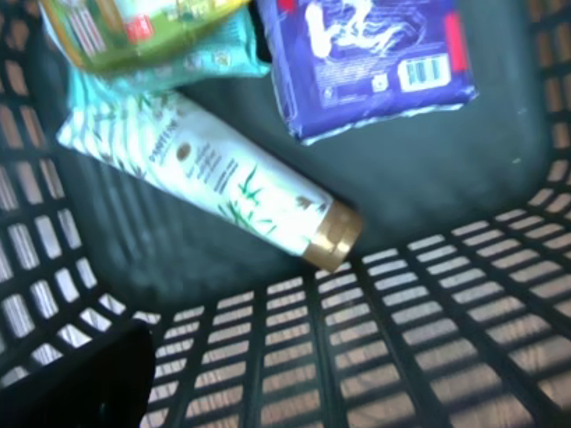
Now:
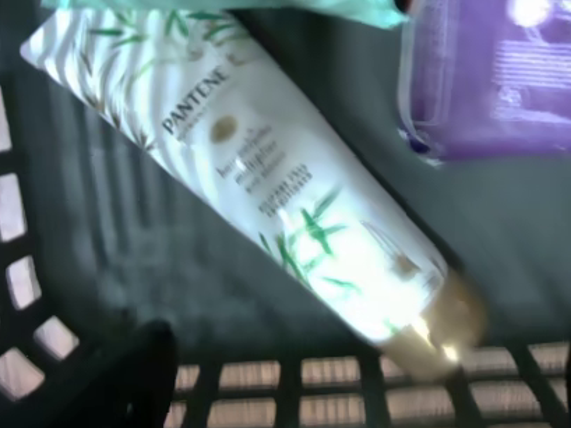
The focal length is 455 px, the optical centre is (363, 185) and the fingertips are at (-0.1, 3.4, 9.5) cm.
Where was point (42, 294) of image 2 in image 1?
[97, 282]
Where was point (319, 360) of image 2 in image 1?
[277, 283]
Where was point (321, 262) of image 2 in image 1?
[256, 211]
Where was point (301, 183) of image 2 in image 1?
[233, 170]
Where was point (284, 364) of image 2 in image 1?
[256, 290]
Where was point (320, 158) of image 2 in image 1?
[241, 153]
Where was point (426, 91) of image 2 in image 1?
[286, 101]
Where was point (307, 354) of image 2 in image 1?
[271, 282]
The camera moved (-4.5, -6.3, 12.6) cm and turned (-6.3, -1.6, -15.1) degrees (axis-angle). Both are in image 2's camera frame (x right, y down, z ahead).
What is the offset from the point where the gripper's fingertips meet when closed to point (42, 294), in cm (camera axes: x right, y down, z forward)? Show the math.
Match in image 1: (97, 282)
Lens distortion: small
With the camera's turn undone = (97, 282) rotated by (6.3, 1.6, 15.1) degrees = (107, 161)
Parallax in y = 161 - 294 = -133 px
Pixels from centre = 161 - 185 = -24 px
Depth = (focal length × move down - pixels from centre × move ahead) / parallax = (455 × (-6.3) - (-24) × 12.6) / (-133) = (-2866.5 - (-302.4)) / (-133) = -2564.1 / (-133) = 19.3 cm
Right of the camera ≈ -13.8 cm
Down from the camera ≈ 4.7 cm
Offset = (right, down, depth) - fingertips = (-13.8, 4.7, 19.3) - (-0.1, 3.4, 9.5) = (-13.7, 1.3, 9.8) cm
Between the fingers? no
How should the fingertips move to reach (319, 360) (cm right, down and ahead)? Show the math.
Match in image 1: (277, 283)
Lens distortion: small
With the camera's turn undone = (277, 283) rotated by (6.3, 1.6, 15.1) degrees = (276, 208)
Parallax in y = 208 - 360 = -152 px
Pixels from centre = 208 - 185 = 23 px
Depth = (focal length × move down - pixels from centre × move ahead) / parallax = (455 × (-6.3) - 23 × 12.6) / (-152) = (-2866.5 - 289.8) / (-152) = -3156.3 / (-152) = 20.8 cm
Right of the camera = (x - centre x) × depth / focal length = (319 - 363) × 20.8 / 455 = -2.0 cm
Down from the camera = (y - centre y) × depth / focal length = (360 - 185) × 20.8 / 455 = 8.0 cm
Offset = (right, down, depth) - fingertips = (-2.0, 8.0, 20.8) - (-0.1, 3.4, 9.5) = (-1.9, 4.6, 11.3) cm
Between the fingers? no
